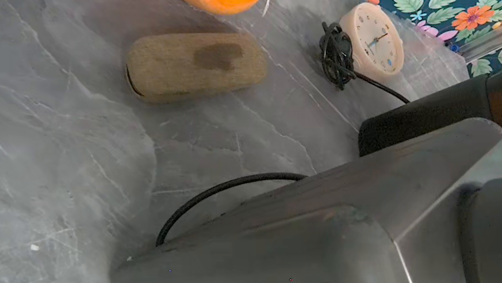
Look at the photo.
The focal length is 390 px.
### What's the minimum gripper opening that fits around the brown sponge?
approximately 6.3 cm

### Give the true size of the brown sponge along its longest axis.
approximately 15.6 cm

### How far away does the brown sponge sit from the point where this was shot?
approximately 39.1 cm

